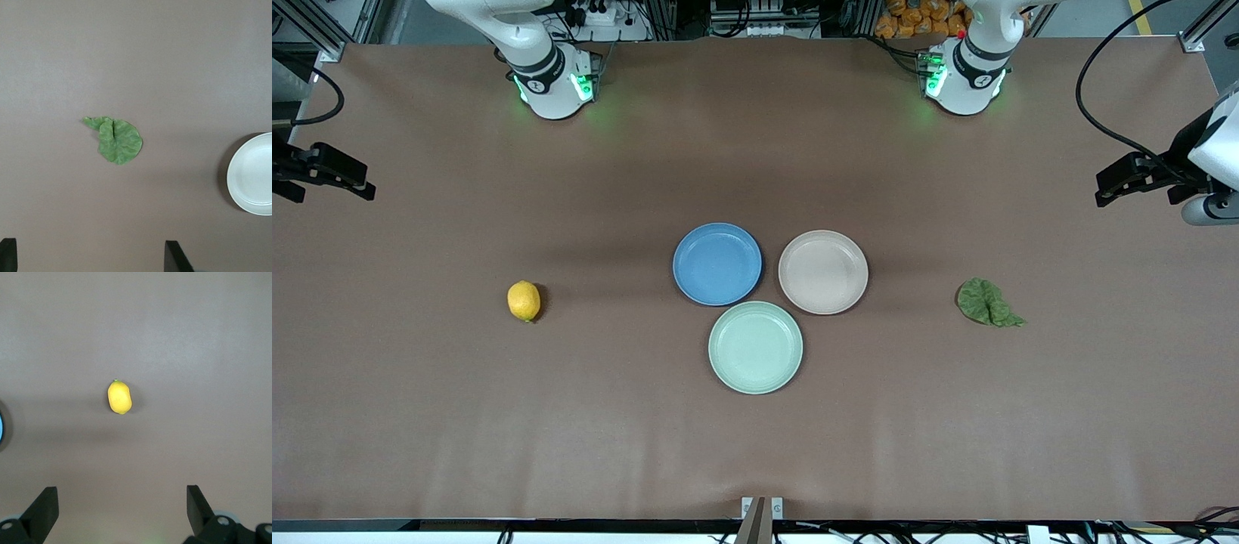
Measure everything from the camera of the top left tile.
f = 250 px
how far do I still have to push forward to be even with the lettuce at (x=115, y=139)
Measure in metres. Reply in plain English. About 0.436 m along the axis.
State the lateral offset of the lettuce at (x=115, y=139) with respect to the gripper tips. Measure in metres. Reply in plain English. Just about 0.030 m right.
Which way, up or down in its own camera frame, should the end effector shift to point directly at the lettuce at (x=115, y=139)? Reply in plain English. The answer is up.
